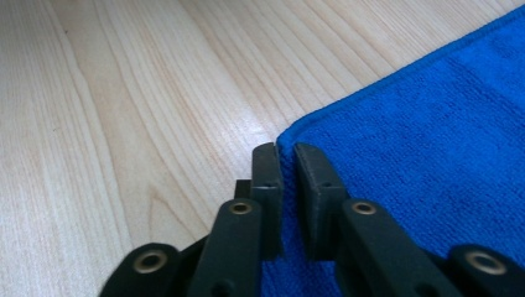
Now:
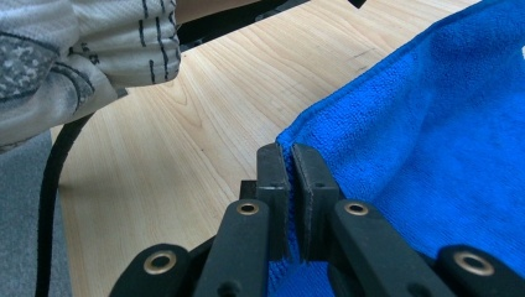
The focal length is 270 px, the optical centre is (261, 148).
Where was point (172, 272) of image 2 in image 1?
on the gripper
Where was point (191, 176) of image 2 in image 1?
[39, 67]
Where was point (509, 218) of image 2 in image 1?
[471, 178]
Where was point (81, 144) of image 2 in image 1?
out of view
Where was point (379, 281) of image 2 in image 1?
on the gripper
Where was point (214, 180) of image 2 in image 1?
[71, 77]
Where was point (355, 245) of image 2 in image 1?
on the gripper
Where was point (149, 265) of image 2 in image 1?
on the gripper
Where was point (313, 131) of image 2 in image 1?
moved
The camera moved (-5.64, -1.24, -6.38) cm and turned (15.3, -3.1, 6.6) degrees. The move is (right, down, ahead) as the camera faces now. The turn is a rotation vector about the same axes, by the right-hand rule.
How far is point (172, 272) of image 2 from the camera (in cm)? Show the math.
Match in image 1: it moves with the camera, so can't triangulate
Depth by eye ≈ 5.3 cm
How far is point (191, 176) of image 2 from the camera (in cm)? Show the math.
Match in image 1: (39, 67)
Lens distortion: small
With the camera's turn undone = (39, 67) rotated by (-15.3, 3.1, -6.6) degrees = (65, 166)
Shift in x = 65 - 191 = -126 px
Pixels from centre = 65 - 261 = -196 px
Depth = (focal length × move right - pixels from centre × move ahead) / shift = (270 × (-5.64) - (-196) × (-6.38)) / (-126) = (-1522.8 - 1250.48) / (-126) = -2773.28 / (-126) = 22.0 cm
